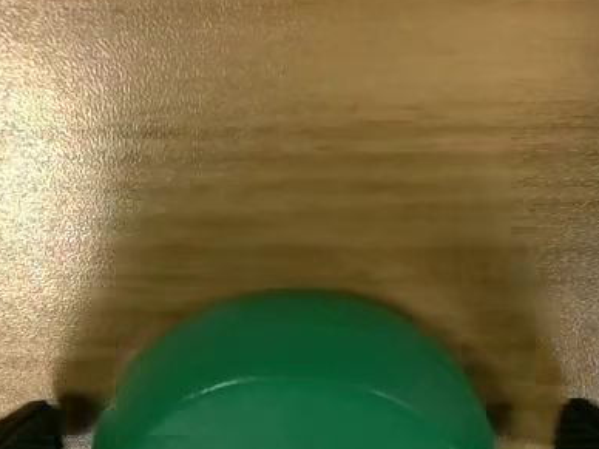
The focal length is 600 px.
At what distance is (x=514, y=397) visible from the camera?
0.317 ft

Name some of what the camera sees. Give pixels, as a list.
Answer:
- dark green ring (300, 446)

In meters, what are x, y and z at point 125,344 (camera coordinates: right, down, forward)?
(-0.027, 0.019, 0.094)

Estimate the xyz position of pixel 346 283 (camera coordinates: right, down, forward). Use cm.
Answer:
(0.7, 0.9, 9.0)

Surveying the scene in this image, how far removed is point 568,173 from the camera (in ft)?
0.27

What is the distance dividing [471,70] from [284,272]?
39mm

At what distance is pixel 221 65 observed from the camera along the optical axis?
79 mm

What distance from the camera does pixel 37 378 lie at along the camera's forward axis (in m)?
0.10

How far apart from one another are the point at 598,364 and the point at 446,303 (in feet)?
0.09

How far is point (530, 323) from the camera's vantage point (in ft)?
0.30

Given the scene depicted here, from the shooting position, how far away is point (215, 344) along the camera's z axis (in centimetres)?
8.0

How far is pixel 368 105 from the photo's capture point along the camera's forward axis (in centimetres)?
8.0

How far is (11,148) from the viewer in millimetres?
83

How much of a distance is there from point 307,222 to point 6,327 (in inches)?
1.98

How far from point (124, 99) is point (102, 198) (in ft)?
0.05
